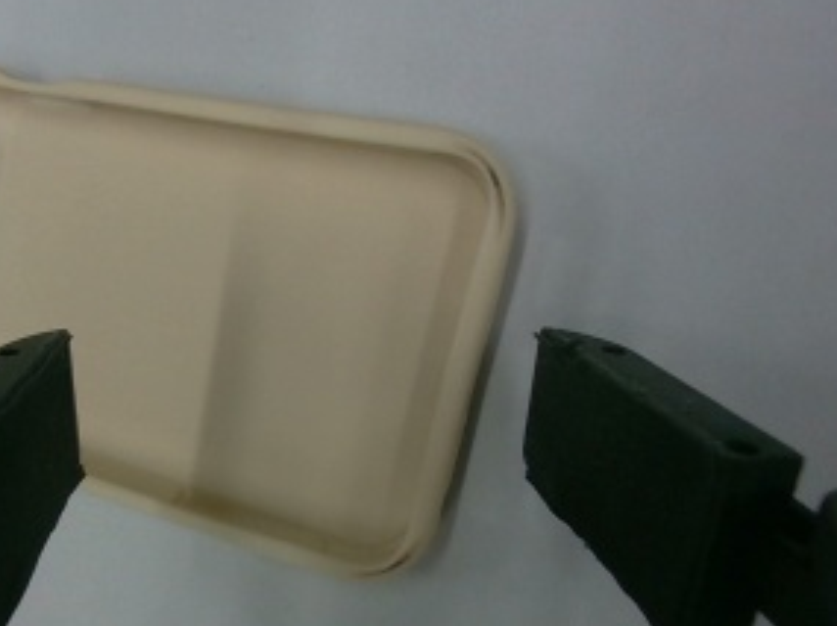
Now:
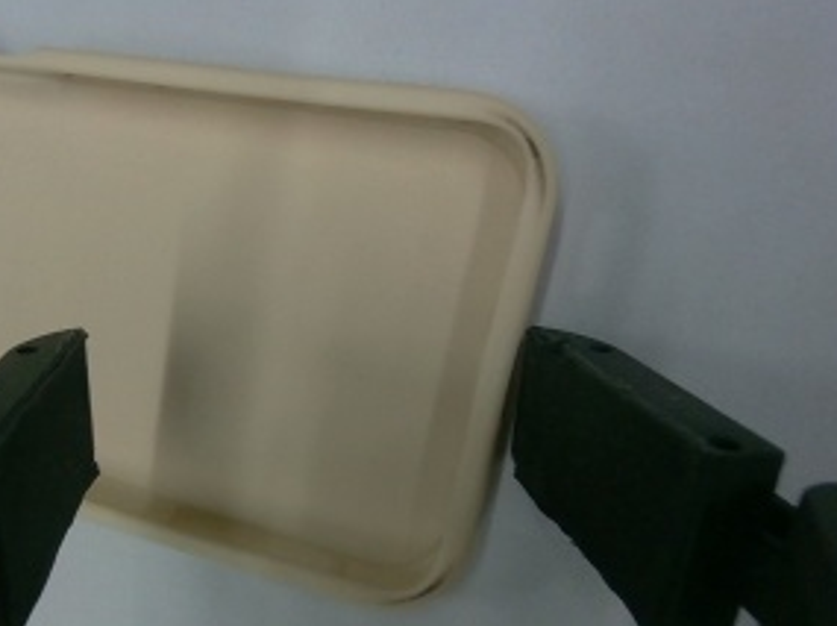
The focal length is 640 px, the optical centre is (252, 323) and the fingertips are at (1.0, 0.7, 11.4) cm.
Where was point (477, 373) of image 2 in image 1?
[443, 373]
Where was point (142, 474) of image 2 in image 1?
[154, 460]
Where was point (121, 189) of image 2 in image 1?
[139, 205]
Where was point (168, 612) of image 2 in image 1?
[175, 586]
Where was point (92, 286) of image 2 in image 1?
[109, 290]
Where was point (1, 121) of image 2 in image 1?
[36, 141]
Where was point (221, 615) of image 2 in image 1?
[222, 589]
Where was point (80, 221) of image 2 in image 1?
[101, 233]
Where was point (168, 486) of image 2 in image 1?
[177, 470]
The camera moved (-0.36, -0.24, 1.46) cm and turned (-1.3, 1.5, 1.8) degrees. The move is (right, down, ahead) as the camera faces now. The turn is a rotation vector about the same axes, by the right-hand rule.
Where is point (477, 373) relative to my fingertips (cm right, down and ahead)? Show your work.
In image 1: (443, 373)
Lens distortion: small
Corrected for the turn = (443, 373) rotated by (1.3, -1.5, -1.8) degrees = (426, 352)
Shift in x = 426 - 477 = -51 px
Pixels from centre = 426 - 252 = 174 px
Depth = (focal length * move right - pixels from centre * move ahead) / shift = (640 * (-0.36) - 174 * 1.46) / (-51) = (-230.4 - 254.04) / (-51) = -484.44 / (-51) = 9.5 cm
Right of the camera = (x - centre x) * depth / focal length = (477 - 252) * 9.5 / 640 = 3.3 cm
Down from the camera = (y - centre y) * depth / focal length = (373 - 323) * 9.5 / 640 = 0.7 cm
Offset = (right, down, depth) - fingertips = (3.3, 0.7, 9.5) - (1.0, 0.7, 11.4) = (2.3, 0.0, -1.9) cm
Between the fingers? maybe
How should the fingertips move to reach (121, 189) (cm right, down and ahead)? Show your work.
In image 1: (139, 205)
Lens distortion: small
Corrected for the turn = (139, 205) rotated by (1.3, -1.5, -1.8) degrees = (117, 193)
Shift in x = 117 - 121 = -4 px, too small to triangulate
Estimated depth: about 11.9 cm
Right of the camera = (x - centre x) * depth / focal length = (121 - 252) * 11.9 / 640 = -2.4 cm
Down from the camera = (y - centre y) * depth / focal length = (189 - 323) * 11.9 / 640 = -2.5 cm
Offset = (right, down, depth) - fingertips = (-2.4, -2.5, 11.9) - (1.0, 0.7, 11.4) = (-3.4, -3.2, 0.5) cm
Between the fingers? no
